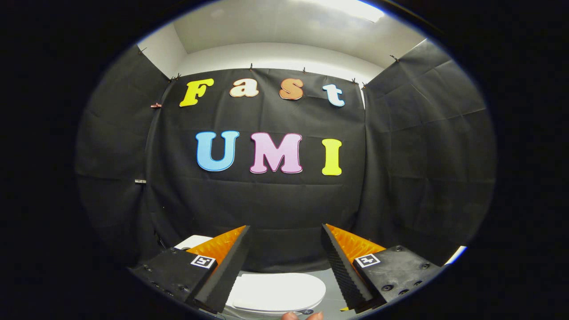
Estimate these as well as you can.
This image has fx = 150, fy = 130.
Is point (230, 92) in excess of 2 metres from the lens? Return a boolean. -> false
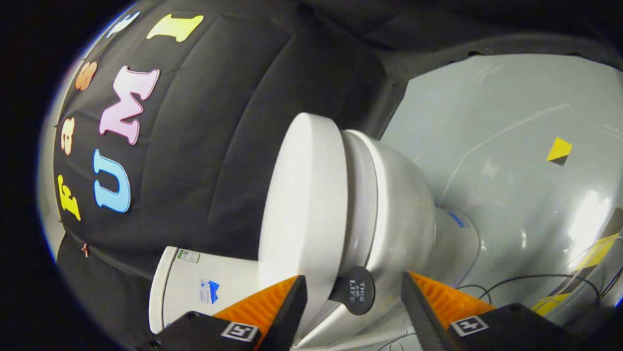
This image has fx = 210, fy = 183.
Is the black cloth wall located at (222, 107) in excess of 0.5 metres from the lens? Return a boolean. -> true
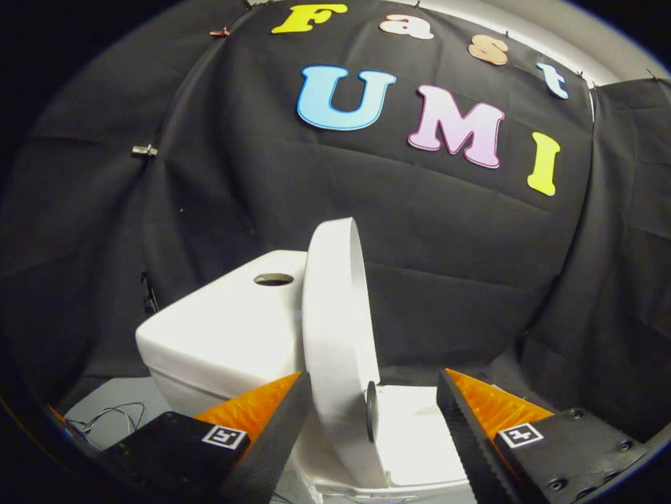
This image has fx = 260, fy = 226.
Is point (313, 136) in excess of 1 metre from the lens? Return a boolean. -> false
